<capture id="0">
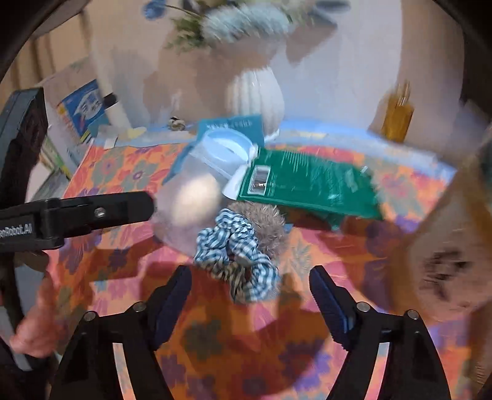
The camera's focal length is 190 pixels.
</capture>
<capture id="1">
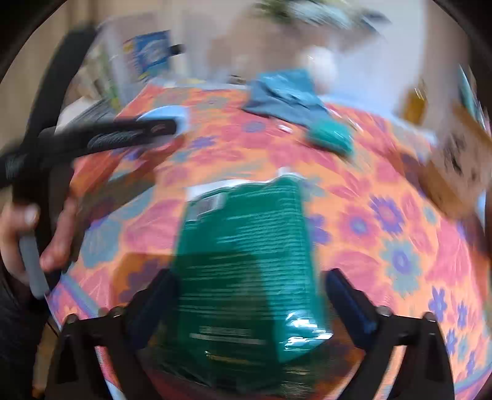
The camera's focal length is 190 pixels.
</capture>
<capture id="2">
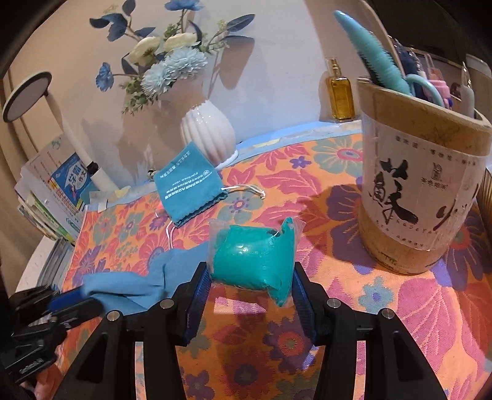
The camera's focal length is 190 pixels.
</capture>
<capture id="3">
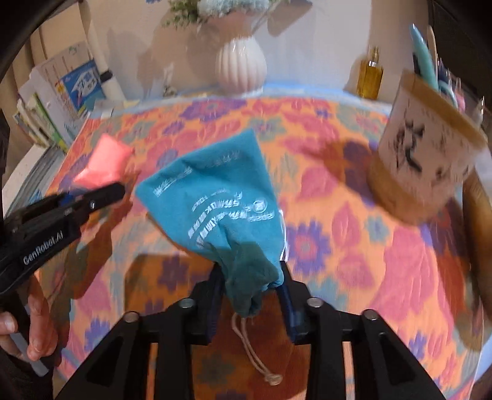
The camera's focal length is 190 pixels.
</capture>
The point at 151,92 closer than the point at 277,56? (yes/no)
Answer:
no
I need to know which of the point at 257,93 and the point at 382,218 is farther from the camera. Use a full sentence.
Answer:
Of the point at 257,93 and the point at 382,218, the more distant from the viewpoint is the point at 257,93.
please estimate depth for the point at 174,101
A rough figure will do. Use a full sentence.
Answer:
The z-distance from the camera to the point at 174,101 is 0.32 m.
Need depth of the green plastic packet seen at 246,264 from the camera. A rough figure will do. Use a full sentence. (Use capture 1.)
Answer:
The camera is separated from the green plastic packet seen at 246,264 by 0.10 m.
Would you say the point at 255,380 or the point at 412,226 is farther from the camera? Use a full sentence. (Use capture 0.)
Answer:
Of the point at 255,380 and the point at 412,226, the one farther from the camera is the point at 412,226.
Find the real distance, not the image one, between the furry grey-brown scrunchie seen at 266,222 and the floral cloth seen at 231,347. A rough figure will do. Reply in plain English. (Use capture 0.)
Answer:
Straight-line distance, the furry grey-brown scrunchie seen at 266,222 to the floral cloth seen at 231,347: 0.10 m.
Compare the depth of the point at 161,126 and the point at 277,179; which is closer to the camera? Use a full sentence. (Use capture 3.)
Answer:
When the point at 161,126 and the point at 277,179 are compared by distance to the camera, the closer is the point at 277,179.
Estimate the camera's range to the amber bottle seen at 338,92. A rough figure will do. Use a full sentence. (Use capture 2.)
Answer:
The estimated depth of the amber bottle seen at 338,92 from the camera is 0.28 m.
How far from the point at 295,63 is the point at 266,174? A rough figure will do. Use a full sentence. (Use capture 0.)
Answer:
Measured point to point, the point at 266,174 and the point at 295,63 are 0.26 m apart.
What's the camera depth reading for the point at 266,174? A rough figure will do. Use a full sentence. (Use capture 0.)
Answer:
Measured from the camera, the point at 266,174 is 0.16 m away.
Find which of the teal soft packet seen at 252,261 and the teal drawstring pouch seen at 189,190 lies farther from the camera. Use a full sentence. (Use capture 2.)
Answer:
Of the pair the teal soft packet seen at 252,261 and the teal drawstring pouch seen at 189,190, the one farther out is the teal drawstring pouch.
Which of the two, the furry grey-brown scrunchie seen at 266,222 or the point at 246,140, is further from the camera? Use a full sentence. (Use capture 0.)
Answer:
Comparing the furry grey-brown scrunchie seen at 266,222 with the point at 246,140, the object at greater depth is the point at 246,140.
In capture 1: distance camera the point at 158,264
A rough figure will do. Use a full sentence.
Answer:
The camera sees the point at 158,264 at a depth of 0.12 m.
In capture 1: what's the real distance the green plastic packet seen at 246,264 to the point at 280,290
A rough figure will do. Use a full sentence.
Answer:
distance from the green plastic packet seen at 246,264 to the point at 280,290 is roughly 0.02 m
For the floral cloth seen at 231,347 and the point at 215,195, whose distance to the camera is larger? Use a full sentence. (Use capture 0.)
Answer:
Comparing how far the floral cloth seen at 231,347 and the point at 215,195 are from the camera, the farther is the point at 215,195.
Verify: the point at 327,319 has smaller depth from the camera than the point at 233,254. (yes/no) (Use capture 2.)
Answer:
yes
